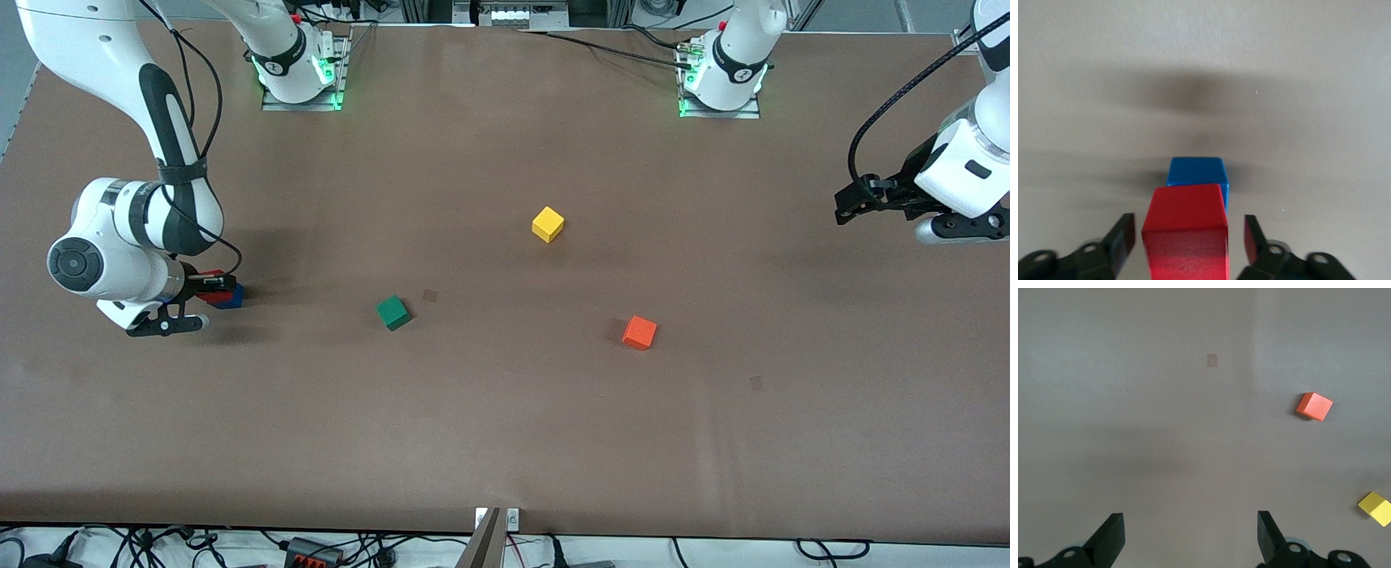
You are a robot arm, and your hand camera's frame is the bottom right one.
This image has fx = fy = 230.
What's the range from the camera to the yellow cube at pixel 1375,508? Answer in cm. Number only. 52.2
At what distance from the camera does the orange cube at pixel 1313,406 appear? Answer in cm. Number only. 49.1
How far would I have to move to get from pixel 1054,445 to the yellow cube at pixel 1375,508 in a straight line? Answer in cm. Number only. 80.5
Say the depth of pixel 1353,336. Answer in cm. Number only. 50.8
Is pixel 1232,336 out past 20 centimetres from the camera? yep
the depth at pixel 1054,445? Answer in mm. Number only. 584
